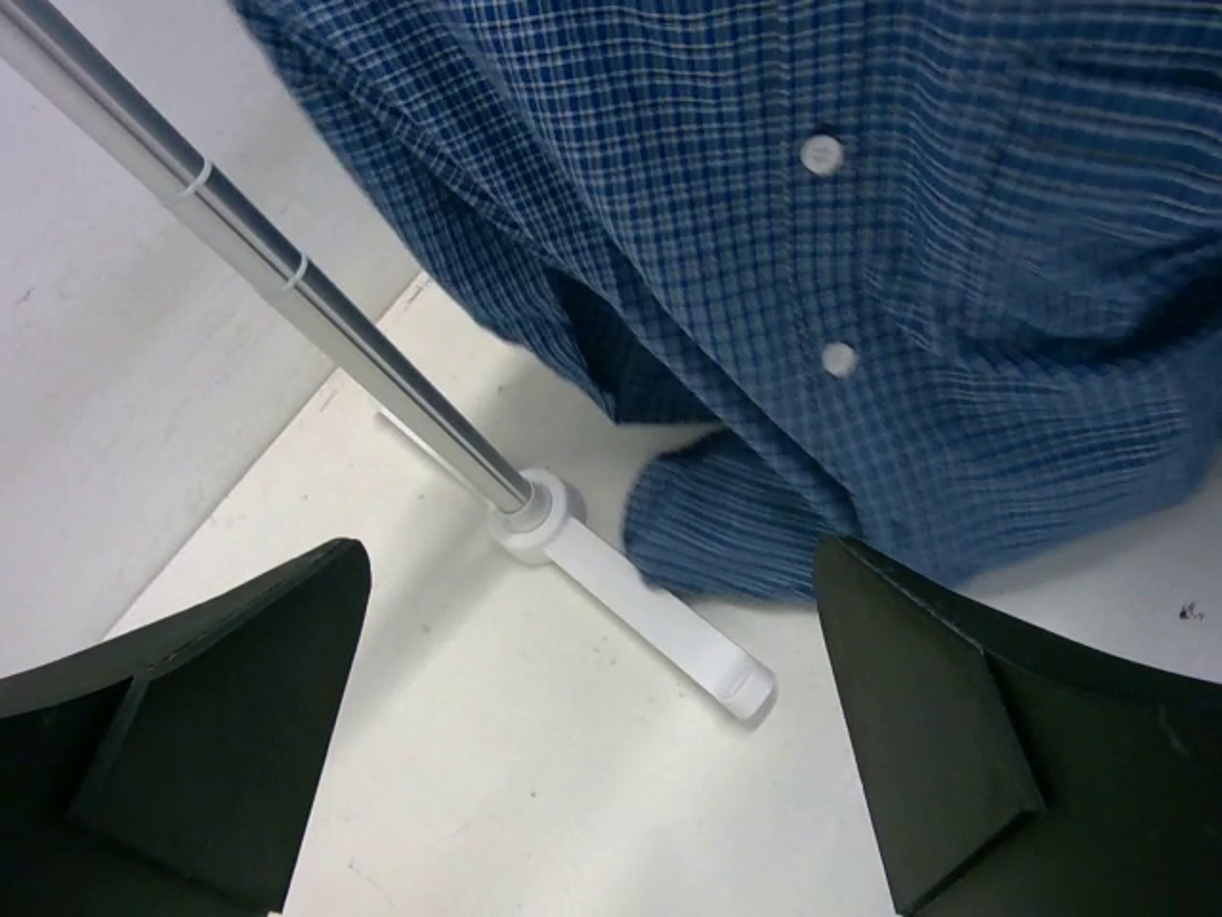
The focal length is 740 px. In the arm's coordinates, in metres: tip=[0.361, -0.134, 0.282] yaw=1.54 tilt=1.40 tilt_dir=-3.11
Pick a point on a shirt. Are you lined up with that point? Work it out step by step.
Shirt: at (812, 306)
Spot straight below the gripper: (790, 737)
Error right in the image ≈ 0.051 m
Error up in the image ≈ 0.107 m
Image right, in the arm's axes = (cos(yaw), sin(yaw)) = (cos(1.54), sin(1.54)) = (0.031, 1.000)
Image up, in the arm's axes = (-sin(yaw), cos(yaw)) = (-1.000, 0.031)
Move = error right · image right + error up · image up = 0.051 · (0.031, 1.000) + 0.107 · (-1.000, 0.031) = (-0.105, 0.054) m
New position = tip + move = (0.361, -0.134) + (-0.105, 0.054) = (0.256, -0.080) m
Length of the move = √((-0.105)² + 0.054²) = 0.118 m
Lined up (within 0.02 m)? 0.118 ≥ 0.02, so no
